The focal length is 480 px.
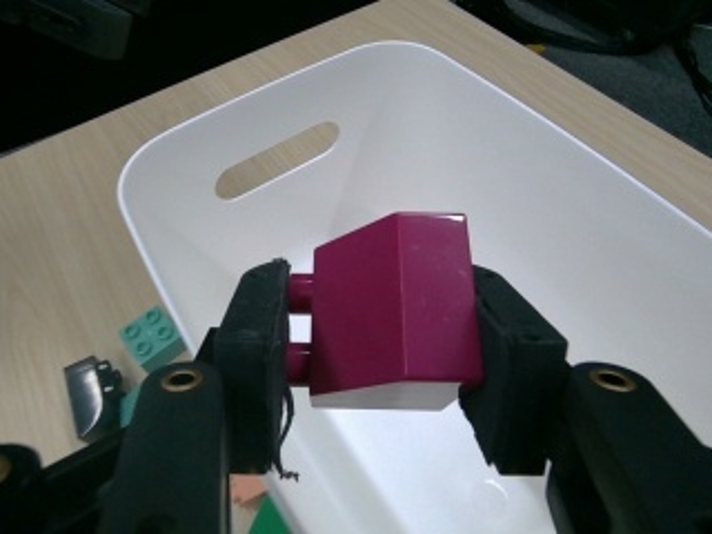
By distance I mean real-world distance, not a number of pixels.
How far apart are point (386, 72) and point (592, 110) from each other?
27.2 centimetres

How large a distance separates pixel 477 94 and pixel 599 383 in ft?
0.687

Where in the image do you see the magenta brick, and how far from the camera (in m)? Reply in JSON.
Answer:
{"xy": [399, 305], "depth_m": 0.080}

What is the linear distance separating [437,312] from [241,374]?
0.033m

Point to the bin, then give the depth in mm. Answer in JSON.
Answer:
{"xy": [633, 223], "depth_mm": 214}

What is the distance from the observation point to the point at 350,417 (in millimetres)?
292

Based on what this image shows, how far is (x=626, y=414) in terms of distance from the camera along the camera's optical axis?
0.207ft

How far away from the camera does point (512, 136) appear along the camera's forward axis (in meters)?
0.245

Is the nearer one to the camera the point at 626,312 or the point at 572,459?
the point at 572,459

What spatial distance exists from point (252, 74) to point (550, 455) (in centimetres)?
49.4

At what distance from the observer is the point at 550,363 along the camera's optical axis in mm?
73

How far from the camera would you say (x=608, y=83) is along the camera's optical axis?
1.508m

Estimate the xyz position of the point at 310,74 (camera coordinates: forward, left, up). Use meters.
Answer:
(0.251, 0.024, 0.101)

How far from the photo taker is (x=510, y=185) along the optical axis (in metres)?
0.262

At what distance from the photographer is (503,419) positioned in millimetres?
76

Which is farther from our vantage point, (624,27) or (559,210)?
(624,27)

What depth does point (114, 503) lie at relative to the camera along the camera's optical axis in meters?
0.046

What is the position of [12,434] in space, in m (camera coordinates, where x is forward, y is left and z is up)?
(0.287, 0.217, -0.106)

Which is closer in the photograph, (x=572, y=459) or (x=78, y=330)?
(x=572, y=459)
